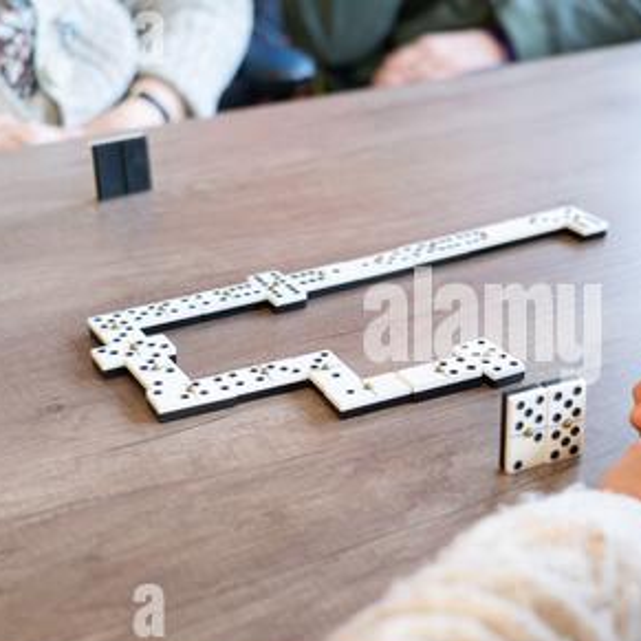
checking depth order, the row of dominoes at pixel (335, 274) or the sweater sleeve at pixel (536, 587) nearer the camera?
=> the sweater sleeve
